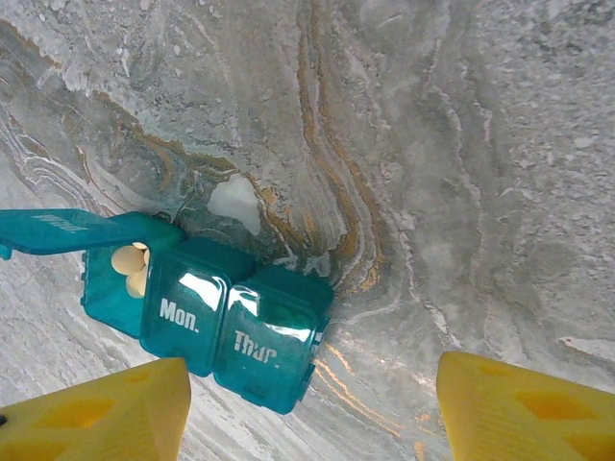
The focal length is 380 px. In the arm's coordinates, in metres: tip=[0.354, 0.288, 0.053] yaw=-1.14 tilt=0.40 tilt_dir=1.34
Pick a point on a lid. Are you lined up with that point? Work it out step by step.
Lid: pixel (67, 230)
Spot straight below the gripper: (346, 314)
Offset right in the picture ≈ -0.071 m
Offset up in the picture ≈ 0.034 m
Picture right, in the arm's axes = (cos(yaw), sin(yaw)) = (cos(-1.14), sin(-1.14)) = (0.418, -0.909)
Picture up, in the arm's axes = (-sin(yaw), cos(yaw)) = (0.909, 0.418)
Move = offset right * picture right + offset up * picture up = -0.071 * (0.418, -0.909) + 0.034 * (0.909, 0.418) = (0.001, 0.079) m
New position = tip + move = (0.354, 0.288) + (0.001, 0.079) = (0.355, 0.367) m
Length of the move = sqrt(0.001^2 + 0.079^2) = 0.079 m
Lined up (within 0.02 m)? 0.079 >= 0.02, so no
